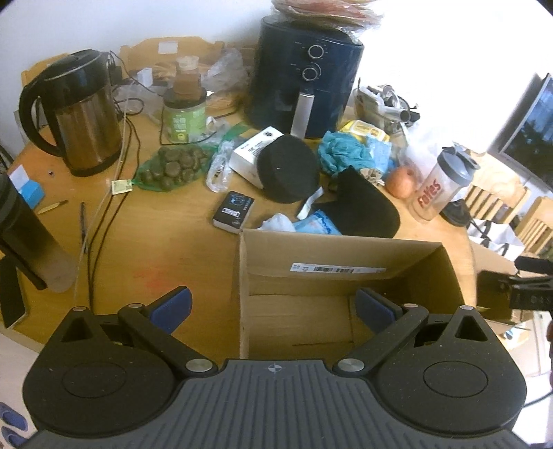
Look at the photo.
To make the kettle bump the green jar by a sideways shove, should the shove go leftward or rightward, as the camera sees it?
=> Rightward
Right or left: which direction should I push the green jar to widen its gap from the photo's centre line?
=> Left
